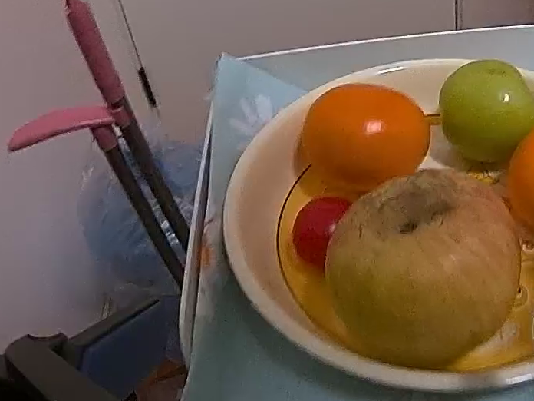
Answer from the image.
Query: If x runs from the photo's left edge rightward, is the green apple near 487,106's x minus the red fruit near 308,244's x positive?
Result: Yes
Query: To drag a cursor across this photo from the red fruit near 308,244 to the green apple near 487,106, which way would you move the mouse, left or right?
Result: Right
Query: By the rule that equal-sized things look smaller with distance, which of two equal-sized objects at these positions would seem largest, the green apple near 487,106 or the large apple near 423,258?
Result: The large apple
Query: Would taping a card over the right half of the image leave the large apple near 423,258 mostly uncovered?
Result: No
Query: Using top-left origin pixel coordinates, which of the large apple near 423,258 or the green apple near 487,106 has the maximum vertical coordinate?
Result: The large apple
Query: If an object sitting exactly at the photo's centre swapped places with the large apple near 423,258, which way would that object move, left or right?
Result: Right
